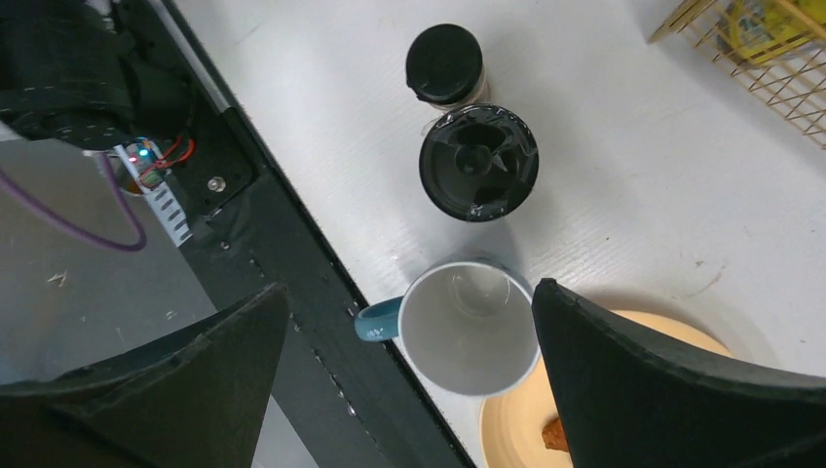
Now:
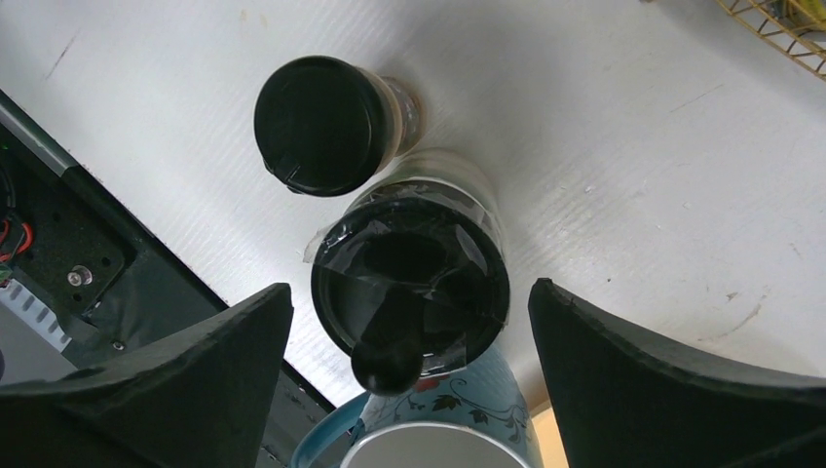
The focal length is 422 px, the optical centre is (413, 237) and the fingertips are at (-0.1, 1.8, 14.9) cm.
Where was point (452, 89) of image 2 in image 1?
[513, 85]
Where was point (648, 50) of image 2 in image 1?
[649, 74]
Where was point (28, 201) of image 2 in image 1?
[198, 124]
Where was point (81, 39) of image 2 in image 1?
[267, 24]
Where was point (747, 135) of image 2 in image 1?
[715, 141]
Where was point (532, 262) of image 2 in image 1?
[552, 215]
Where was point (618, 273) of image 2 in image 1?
[615, 234]
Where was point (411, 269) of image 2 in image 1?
[483, 144]
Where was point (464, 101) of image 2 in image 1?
[520, 93]
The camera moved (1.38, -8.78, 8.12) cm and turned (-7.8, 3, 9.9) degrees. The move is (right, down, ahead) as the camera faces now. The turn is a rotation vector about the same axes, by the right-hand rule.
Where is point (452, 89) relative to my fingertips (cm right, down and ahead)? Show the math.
Match in image 1: (513, 85)
Lens distortion: small
With the camera's turn undone = (513, 85) rotated by (7.8, -3, -9.9) degrees = (462, 4)
Parallax in y = 4 − 89 = -85 px
Pixels from centre = 4 − 237 = -233 px
Depth = (focal length × move down − pixels from centre × move ahead) / parallax = (422 × (-8.78) − (-233) × 8.12) / (-85) = (-3705.16 − (-1891.96)) / (-85) = -1813.2 / (-85) = 21.3 cm
Right of the camera = (x − centre x) × depth / focal length = (452 − 413) × 21.3 / 422 = 2.0 cm
Down from the camera = (y − centre y) × depth / focal length = (89 − 237) × 21.3 / 422 = -7.5 cm
Offset = (right, down, depth) − fingertips = (2.0, -7.5, 21.3) − (-0.1, 1.8, 14.9) = (2.1, -9.3, 6.4) cm
Between the fingers? no
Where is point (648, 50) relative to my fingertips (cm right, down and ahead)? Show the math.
Match in image 1: (649, 74)
Lens distortion: small
With the camera's turn undone = (649, 74) rotated by (7.8, -3, -9.9) degrees = (599, -30)
Parallax in y = -30 − 50 = -80 px
Pixels from centre = -30 − 237 = -267 px
Depth = (focal length × move down − pixels from centre × move ahead) / parallax = (422 × (-8.78) − (-267) × 8.12) / (-80) = (-3705.16 − (-2168.04)) / (-80) = -1537.12 / (-80) = 19.2 cm
Right of the camera = (x − centre x) × depth / focal length = (648 − 413) × 19.2 / 422 = 10.7 cm
Down from the camera = (y − centre y) × depth / focal length = (50 − 237) × 19.2 / 422 = -8.5 cm
Offset = (right, down, depth) − fingertips = (10.7, -8.5, 19.2) − (-0.1, 1.8, 14.9) = (10.8, -10.3, 4.3) cm
Between the fingers? no
